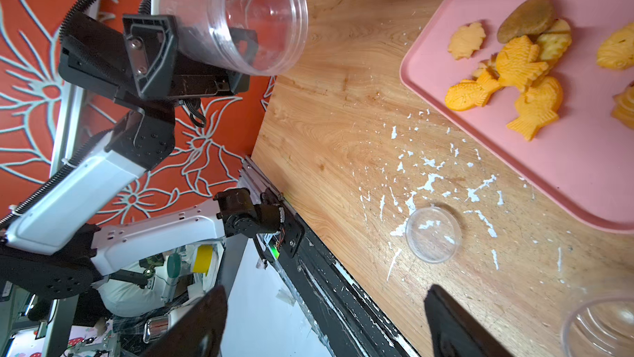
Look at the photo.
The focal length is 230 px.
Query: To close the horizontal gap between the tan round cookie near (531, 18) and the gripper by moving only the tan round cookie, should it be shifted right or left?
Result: left
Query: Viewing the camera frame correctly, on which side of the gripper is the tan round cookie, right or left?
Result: right
